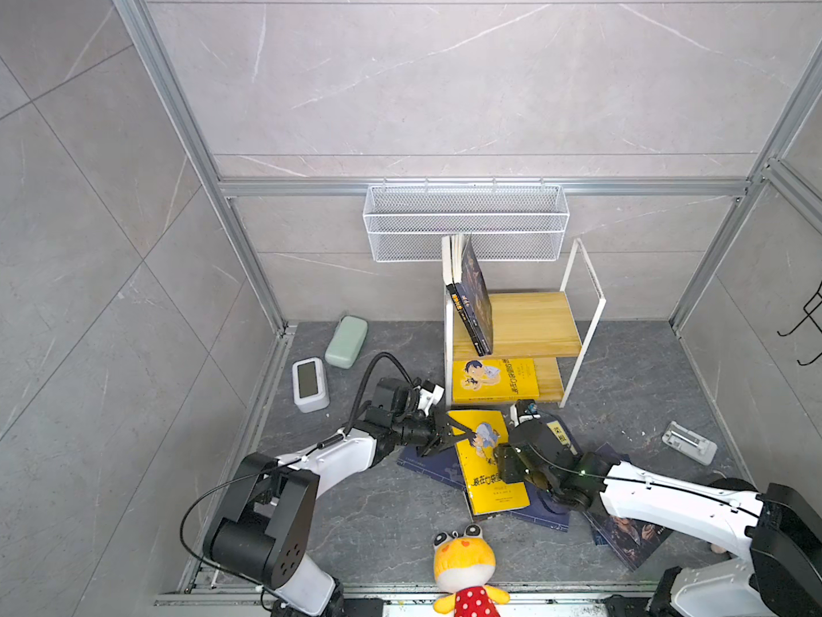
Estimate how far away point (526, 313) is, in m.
0.970
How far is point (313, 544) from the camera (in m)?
0.842
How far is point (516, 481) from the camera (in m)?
0.752
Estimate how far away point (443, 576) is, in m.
0.749
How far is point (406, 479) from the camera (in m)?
0.925
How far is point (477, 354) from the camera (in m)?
0.874
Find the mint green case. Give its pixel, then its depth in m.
(345, 343), 1.154 m
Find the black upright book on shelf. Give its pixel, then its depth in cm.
(461, 264), 76.3 cm
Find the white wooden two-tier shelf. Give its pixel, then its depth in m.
(539, 326), 0.936 m
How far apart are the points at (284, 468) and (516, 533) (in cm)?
53.3
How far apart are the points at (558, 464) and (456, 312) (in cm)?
32.4
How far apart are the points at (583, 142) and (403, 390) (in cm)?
63.7
